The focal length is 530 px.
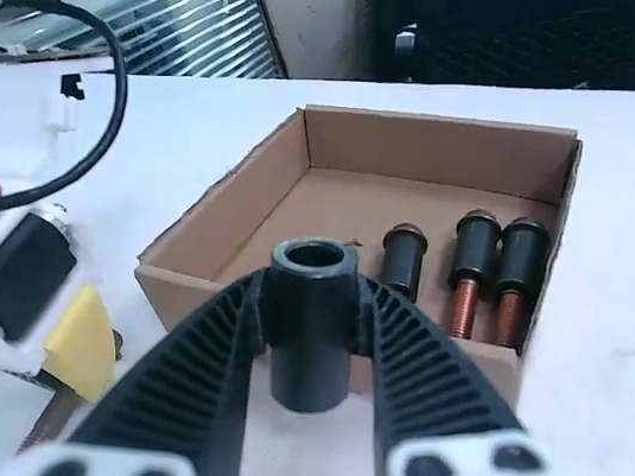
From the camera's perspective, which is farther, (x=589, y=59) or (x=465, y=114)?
(x=589, y=59)

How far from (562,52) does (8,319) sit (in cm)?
69.3

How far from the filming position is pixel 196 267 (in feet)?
0.80

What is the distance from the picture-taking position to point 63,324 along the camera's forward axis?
0.16 metres

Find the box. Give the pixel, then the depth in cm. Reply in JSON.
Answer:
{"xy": [243, 241], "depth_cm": 27.6}

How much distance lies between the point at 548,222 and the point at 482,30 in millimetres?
509

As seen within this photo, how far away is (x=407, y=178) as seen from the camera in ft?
1.01

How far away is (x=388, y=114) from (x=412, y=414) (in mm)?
229

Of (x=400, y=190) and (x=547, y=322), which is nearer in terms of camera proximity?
(x=547, y=322)

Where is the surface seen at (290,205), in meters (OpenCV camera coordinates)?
(-0.016, -0.018, 0.308)

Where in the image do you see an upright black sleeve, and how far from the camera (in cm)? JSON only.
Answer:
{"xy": [311, 341], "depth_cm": 11.6}

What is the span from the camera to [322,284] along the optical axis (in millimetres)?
110

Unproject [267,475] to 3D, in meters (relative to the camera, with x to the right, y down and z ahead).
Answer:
(-0.018, 0.084, 0.192)

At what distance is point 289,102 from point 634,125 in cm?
28.2

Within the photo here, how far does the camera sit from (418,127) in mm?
286

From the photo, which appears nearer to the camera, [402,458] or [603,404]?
[402,458]

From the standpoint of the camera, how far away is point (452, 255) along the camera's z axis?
0.26 meters

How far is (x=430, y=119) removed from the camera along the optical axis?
0.920ft

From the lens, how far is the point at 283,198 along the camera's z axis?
0.31m
